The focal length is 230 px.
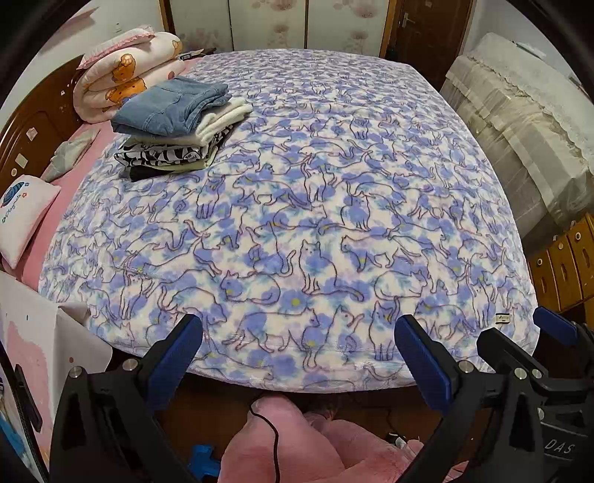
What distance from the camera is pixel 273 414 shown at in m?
0.33

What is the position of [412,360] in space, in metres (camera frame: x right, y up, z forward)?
(0.054, -0.051, 0.088)

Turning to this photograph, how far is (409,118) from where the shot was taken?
2.114 feet

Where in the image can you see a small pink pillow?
[22, 216]

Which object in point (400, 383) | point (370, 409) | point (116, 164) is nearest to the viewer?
point (400, 383)

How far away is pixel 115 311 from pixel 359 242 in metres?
0.51

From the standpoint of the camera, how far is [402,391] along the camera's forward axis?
772 millimetres

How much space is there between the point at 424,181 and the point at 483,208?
0.21 metres

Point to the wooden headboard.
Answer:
(33,123)

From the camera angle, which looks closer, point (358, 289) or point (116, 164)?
point (358, 289)

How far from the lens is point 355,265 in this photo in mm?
400

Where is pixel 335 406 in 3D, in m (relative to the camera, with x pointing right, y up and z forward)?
(0.144, -0.563, 0.691)

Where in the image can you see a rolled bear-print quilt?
[123,71]

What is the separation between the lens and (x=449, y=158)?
55.3 cm

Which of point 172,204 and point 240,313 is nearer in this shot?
point 240,313

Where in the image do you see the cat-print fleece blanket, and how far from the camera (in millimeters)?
(297,208), 457 millimeters

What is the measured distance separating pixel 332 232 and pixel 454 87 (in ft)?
6.21

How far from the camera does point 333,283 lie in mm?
386

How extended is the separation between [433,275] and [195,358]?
46.9 cm

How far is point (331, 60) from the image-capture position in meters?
0.96

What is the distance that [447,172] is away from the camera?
523mm
